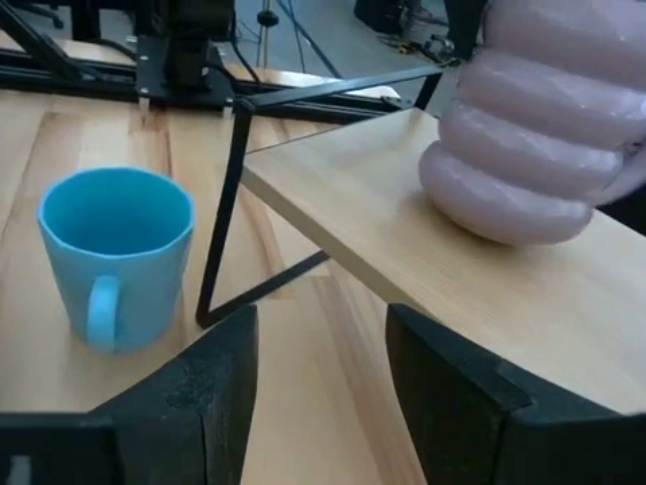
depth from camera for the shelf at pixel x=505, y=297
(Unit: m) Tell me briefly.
Depth: 0.22 meters.
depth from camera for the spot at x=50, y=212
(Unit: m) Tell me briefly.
Depth: 0.24 meters.
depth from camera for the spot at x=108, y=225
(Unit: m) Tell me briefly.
Depth: 0.30 meters.
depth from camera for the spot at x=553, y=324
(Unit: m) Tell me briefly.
Depth: 0.21 meters.
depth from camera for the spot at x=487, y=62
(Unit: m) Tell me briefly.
Depth: 0.20 meters.
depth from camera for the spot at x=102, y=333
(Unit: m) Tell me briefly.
Depth: 0.22 meters.
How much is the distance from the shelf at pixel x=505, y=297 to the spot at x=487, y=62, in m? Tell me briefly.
Around 0.11 meters, point to point.
